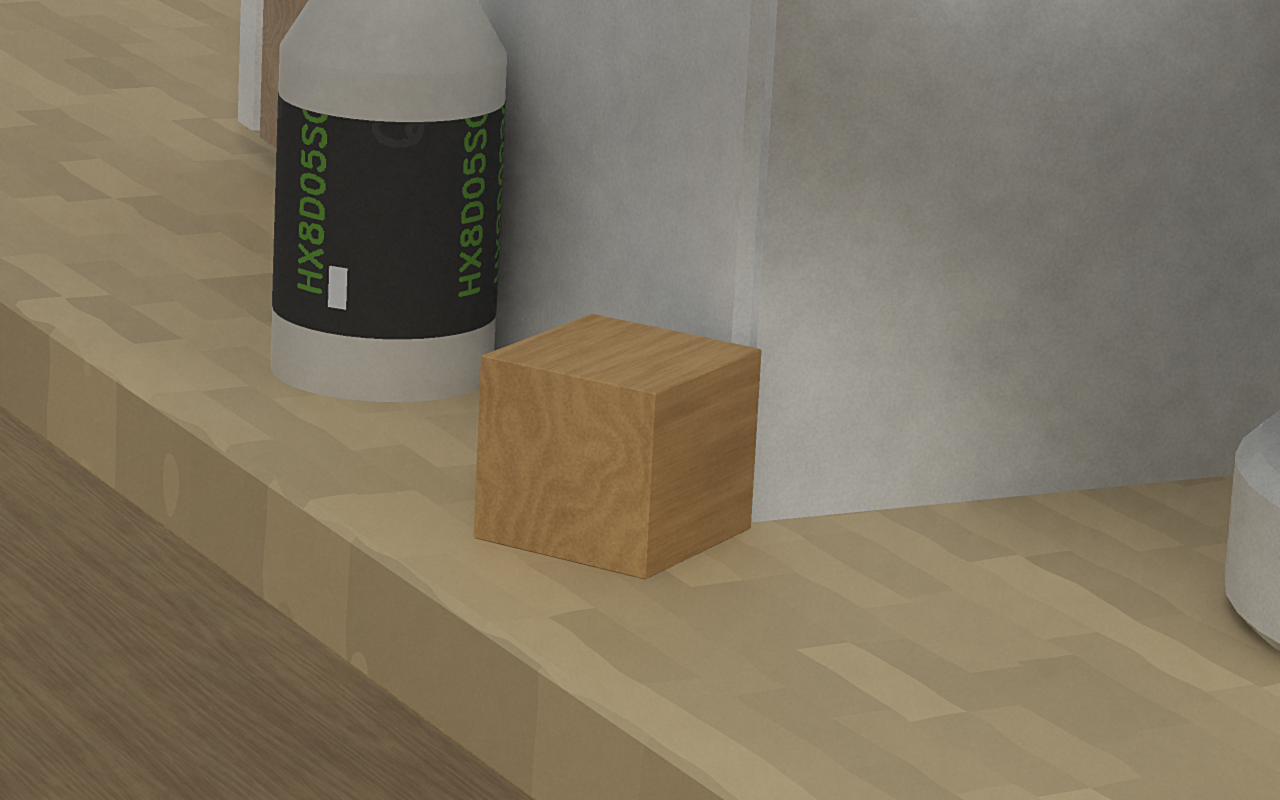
The block at (x=616, y=444) sits 37.0 in from the camera.
Depth comparison of pixel (x=529, y=32) and pixel (x=477, y=798): the farther is pixel (x=477, y=798).
The distance from the camera to pixel (x=398, y=196) is 41.1 in.
Pixel (x=263, y=534) lies at roughly 39.5 in from the camera.
The block at (x=616, y=444) and pixel (x=477, y=798) sit about 70.0 in from each other.
In this image, the depth of pixel (x=647, y=206) is roughly 39.6 in.
A straight line from pixel (x=398, y=196) to pixel (x=672, y=423) would be 5.1 in long.
The actual distance between pixel (x=263, y=534) and pixel (x=647, y=206) is close to 4.3 in.
